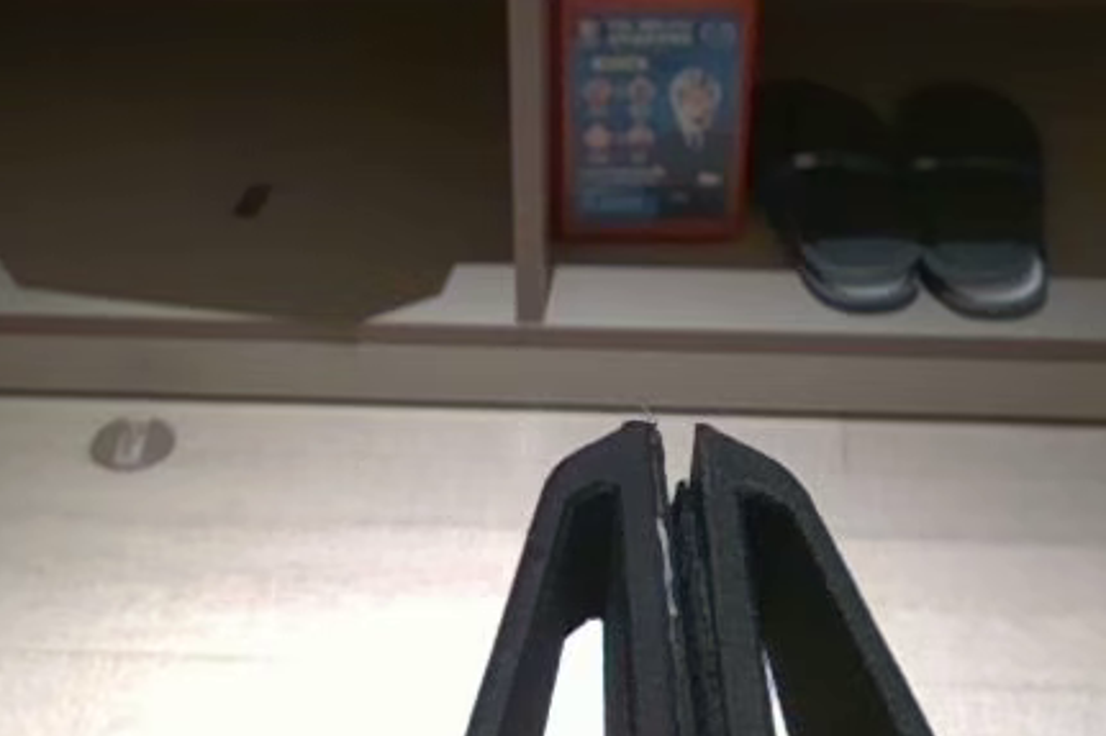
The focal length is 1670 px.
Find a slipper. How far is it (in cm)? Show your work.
Position in the image: (968, 134)
Edges: (908, 211), (1043, 191)
Size in pixels = √((1043 - 908)² + (211 - 191)²) = 136 px
Real size ≈ 10.4 cm
Depth = focal length · real size / size in pixels = 1670 · 10.4 / 136 = 127.7 cm
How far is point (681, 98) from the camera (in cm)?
115.2
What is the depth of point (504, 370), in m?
1.18
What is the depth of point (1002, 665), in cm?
101.4
